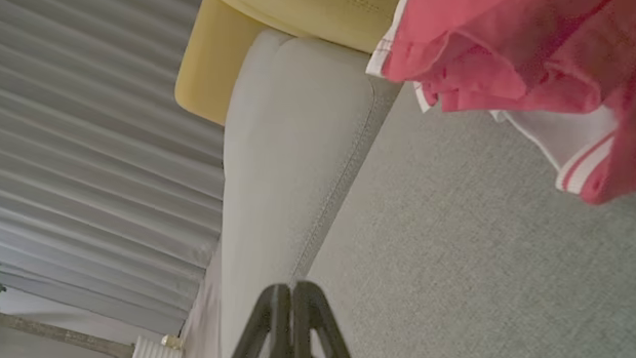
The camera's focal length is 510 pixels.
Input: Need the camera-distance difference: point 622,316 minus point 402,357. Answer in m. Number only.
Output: -0.092
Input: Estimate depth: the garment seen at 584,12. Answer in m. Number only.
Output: 0.144
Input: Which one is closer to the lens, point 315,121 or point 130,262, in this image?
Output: point 315,121
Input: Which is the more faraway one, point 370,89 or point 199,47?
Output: point 199,47
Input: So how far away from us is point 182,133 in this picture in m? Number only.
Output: 3.878
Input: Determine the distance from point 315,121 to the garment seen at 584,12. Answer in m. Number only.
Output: 0.636
